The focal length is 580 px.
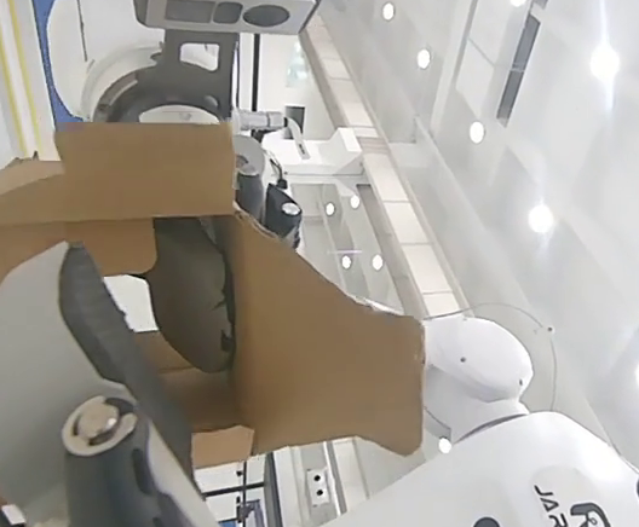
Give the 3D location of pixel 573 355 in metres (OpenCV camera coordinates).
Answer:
(2.418, 0.901, 5.260)

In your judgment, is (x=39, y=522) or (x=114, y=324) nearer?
(x=39, y=522)

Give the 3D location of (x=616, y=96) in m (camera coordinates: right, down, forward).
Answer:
(2.580, -1.485, 4.682)

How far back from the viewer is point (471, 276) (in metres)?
6.347

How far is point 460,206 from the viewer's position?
6.539m

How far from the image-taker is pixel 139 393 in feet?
0.329

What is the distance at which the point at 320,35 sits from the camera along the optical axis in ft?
28.944

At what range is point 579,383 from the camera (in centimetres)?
516.5

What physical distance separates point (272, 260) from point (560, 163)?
5.819 m

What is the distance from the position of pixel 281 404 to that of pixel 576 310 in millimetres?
5665

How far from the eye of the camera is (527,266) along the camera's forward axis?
5.783m

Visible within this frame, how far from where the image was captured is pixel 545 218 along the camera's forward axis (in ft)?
18.232

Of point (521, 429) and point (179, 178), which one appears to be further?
point (521, 429)

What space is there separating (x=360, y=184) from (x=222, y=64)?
7.481 metres

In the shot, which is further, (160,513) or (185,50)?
(185,50)

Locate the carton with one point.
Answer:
(1, 261)

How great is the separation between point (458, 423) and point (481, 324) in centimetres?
11.6

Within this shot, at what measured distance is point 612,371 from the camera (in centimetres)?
483.9
